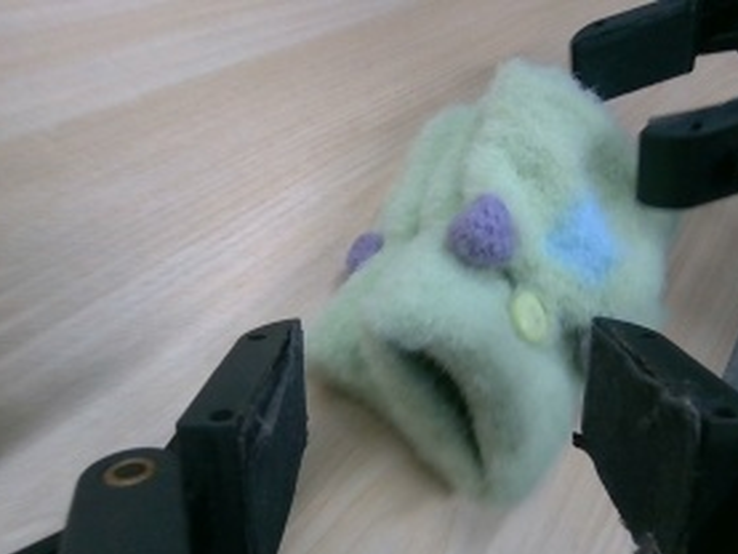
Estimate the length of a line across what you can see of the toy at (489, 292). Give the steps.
Actual size ~ 9.8 cm
Edge pixels: (389, 419), (619, 129)
Size in the image = sqrt((619 - 389)**2 + (419 - 129)**2) = 370 px
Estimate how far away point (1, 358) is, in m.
0.113
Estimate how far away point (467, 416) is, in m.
0.134
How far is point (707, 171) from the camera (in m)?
0.139
